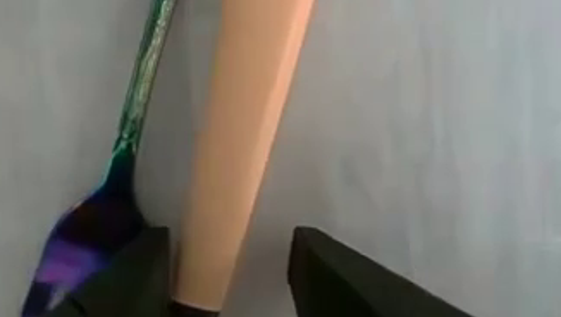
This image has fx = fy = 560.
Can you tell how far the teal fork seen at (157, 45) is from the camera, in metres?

It's about 0.096 metres away.

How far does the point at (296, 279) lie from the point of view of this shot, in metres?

Depth: 0.101 metres.

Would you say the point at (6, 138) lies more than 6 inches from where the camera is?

No

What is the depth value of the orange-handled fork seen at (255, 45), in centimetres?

The camera is 8.9 centimetres from the orange-handled fork seen at (255, 45).

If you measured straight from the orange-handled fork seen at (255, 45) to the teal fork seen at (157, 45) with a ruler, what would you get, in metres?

~0.018 metres

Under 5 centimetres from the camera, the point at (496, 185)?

No

